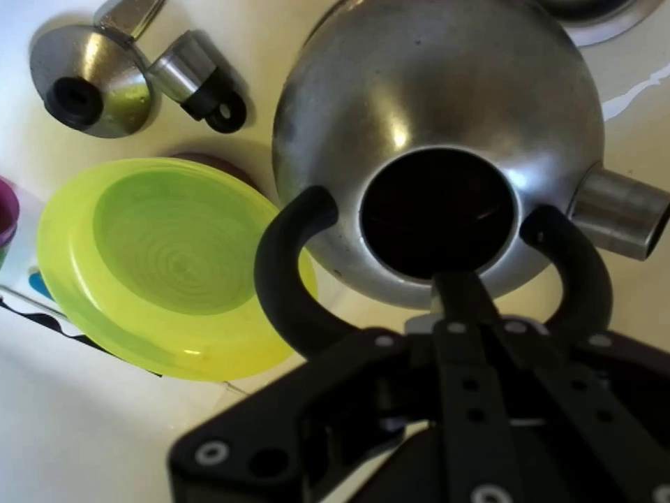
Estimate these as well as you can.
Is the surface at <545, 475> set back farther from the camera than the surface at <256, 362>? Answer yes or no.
No.
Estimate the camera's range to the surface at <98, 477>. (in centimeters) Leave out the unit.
49.0
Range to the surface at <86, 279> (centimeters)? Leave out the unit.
37.0
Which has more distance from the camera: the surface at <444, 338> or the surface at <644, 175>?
surface at <644, 175>
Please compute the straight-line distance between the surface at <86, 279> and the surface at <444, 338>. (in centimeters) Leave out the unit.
32.0
